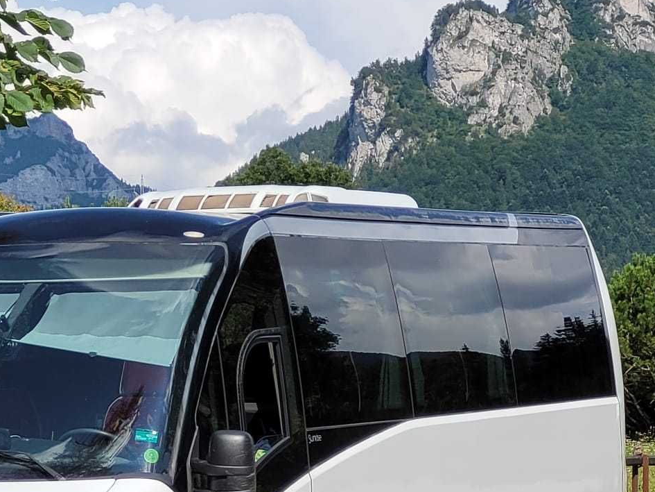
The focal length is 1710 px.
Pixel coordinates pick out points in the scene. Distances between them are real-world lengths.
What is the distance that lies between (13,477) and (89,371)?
2.32 ft

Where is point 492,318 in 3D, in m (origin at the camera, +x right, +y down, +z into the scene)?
(1.12, 0.50, 11.68)

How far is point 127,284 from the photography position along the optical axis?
8.69m

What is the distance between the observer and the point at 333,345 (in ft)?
31.8

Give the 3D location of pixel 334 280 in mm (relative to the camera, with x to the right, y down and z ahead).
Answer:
(40, 201, 9919)

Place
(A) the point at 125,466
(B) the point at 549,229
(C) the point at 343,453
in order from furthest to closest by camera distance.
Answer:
1. (B) the point at 549,229
2. (C) the point at 343,453
3. (A) the point at 125,466

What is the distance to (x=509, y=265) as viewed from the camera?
12.2m

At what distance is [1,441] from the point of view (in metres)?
8.08

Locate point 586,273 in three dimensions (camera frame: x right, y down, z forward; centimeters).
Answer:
(201, 21, 1346)

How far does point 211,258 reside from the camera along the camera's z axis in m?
8.81

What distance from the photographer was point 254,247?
29.9 ft

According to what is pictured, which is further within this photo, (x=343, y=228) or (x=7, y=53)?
(x=343, y=228)

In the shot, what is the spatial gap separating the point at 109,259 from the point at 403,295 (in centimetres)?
245

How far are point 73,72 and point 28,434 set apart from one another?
1.73m

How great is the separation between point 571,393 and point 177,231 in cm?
458

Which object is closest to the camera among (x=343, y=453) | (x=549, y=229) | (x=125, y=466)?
(x=125, y=466)

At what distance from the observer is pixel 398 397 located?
33.7ft

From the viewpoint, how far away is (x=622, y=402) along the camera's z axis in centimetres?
1342

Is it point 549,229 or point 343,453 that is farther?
point 549,229

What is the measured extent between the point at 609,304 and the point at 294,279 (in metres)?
4.58

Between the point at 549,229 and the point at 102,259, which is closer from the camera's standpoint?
the point at 102,259

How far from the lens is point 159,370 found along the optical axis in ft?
27.1

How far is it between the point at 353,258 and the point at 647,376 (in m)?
30.8
